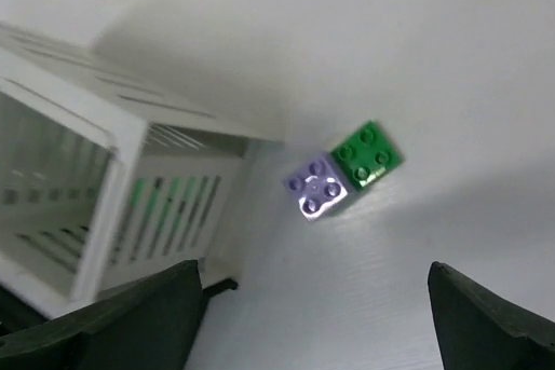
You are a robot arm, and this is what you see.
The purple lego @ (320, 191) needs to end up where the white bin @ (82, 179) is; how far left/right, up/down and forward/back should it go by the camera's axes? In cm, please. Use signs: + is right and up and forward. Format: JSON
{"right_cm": -14.3, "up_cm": 0.7, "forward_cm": 0.1}
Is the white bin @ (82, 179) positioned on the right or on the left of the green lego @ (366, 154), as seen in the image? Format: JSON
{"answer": "left"}
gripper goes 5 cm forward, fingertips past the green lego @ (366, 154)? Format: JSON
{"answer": false}
